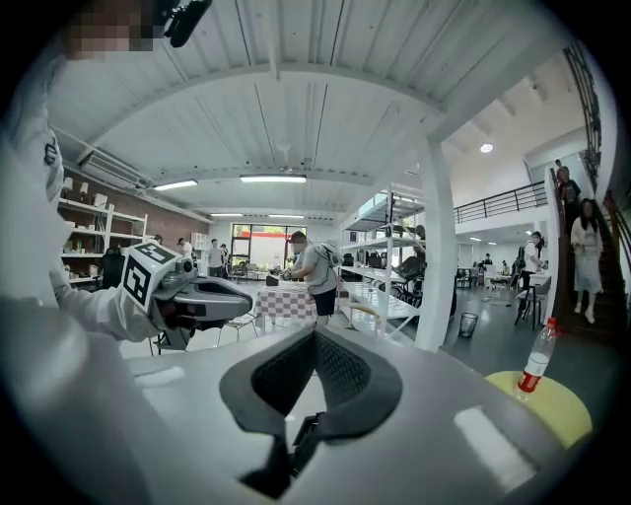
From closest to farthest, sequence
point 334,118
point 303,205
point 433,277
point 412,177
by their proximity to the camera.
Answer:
point 433,277
point 334,118
point 303,205
point 412,177

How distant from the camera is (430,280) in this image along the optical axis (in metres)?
1.250

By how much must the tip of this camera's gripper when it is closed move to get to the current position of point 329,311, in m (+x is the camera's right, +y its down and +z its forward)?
(0.190, 0.739, 1.785)

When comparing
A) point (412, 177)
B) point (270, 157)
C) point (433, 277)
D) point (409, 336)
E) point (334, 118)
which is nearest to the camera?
point (433, 277)

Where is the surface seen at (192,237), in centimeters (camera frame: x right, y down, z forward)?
(-424.3, -49.7, 425.7)

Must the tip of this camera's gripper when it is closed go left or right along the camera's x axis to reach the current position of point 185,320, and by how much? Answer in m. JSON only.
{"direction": "left", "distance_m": 0.168}

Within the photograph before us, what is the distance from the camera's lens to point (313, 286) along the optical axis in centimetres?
181.6

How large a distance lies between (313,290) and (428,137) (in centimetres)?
226.0

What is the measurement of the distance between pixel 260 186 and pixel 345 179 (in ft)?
6.373

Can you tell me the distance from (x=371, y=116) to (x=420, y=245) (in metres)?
1.543

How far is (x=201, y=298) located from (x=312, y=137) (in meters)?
2.265

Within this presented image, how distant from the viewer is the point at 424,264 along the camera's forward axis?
1.295m

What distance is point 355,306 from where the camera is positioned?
62.29 inches

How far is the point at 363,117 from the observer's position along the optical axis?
4.372 ft

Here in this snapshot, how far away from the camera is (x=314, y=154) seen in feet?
6.944

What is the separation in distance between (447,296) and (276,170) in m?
3.127

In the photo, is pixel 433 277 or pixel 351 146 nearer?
pixel 433 277

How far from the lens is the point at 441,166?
45.93 inches

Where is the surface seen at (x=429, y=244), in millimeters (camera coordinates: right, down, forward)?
(1139, -75, 1285)

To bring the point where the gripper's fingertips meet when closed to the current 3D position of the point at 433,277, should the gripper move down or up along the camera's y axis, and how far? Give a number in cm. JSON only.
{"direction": "down", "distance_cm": 20.0}

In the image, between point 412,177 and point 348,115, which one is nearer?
point 348,115

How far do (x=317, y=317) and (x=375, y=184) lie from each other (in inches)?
102.21

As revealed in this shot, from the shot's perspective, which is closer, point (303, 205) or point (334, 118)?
point (334, 118)

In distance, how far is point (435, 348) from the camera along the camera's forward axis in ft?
3.716

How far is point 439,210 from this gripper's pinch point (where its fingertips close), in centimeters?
163.8

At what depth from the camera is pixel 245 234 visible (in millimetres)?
4417

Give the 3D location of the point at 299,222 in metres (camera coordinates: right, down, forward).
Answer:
(-0.522, -0.909, 4.555)
